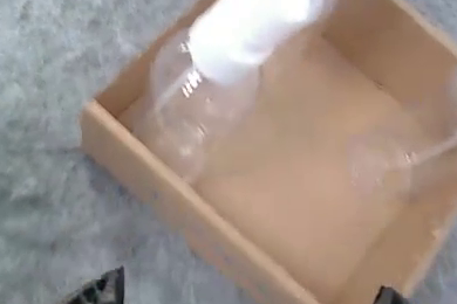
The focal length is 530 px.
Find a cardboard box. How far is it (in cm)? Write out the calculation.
Pixel: (275, 215)
Opposite edges: (198, 254), (418, 14)
Apparent span = sqrt((418 - 198)**2 + (254 - 14)**2) = 326 px
Actual span ~ 16.2 cm
Distance = focal length * actual span / apparent span = 530 * 16.2 / 326 = 26.3 cm
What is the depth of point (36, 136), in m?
0.269
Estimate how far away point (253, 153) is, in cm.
28.6
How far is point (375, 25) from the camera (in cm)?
28.2
